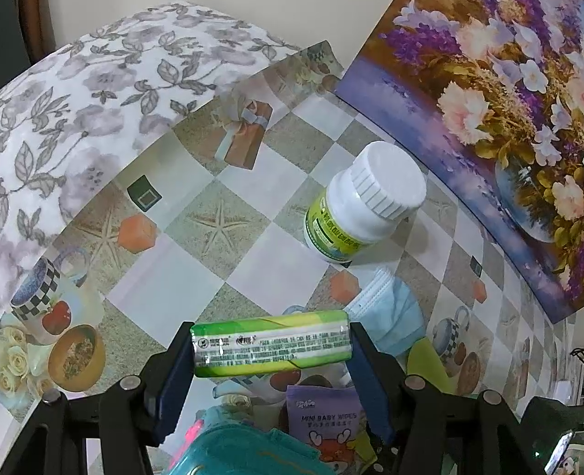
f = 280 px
**Question:** Along the viewing direction, how far away is the spot at (333, 333)?
A. 5.9 cm
B. 10.7 cm
**Answer:** B. 10.7 cm

**Question:** camera to the spot at (120, 346) distance pls
A. 5.6 cm
B. 27.2 cm
C. 16.0 cm
D. 9.5 cm
**Answer:** C. 16.0 cm

**Question:** The spot at (318, 93) — depth?
A. 56.0 cm
B. 21.1 cm
C. 34.3 cm
**Answer:** C. 34.3 cm

**Question:** How much greater is the camera distance to the spot at (503, 194) than to the spot at (51, 314)?
A. 17.6 cm
B. 10.0 cm
**Answer:** A. 17.6 cm

**Question:** Say the depth of the spot at (134, 358).
A. 16.2 cm
B. 8.7 cm
**Answer:** A. 16.2 cm

